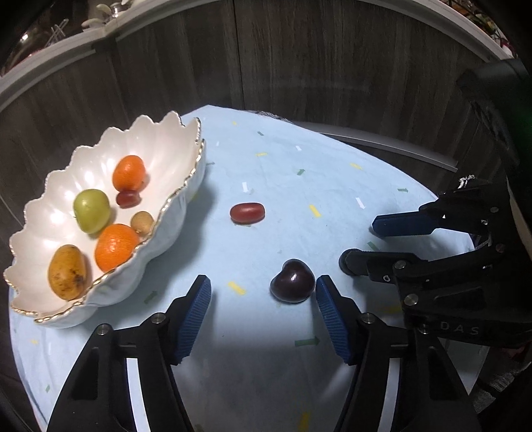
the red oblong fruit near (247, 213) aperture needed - 2.0 cm.
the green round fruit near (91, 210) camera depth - 15.2 cm.
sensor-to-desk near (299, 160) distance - 23.2 cm.
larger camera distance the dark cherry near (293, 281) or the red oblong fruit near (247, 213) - The red oblong fruit.
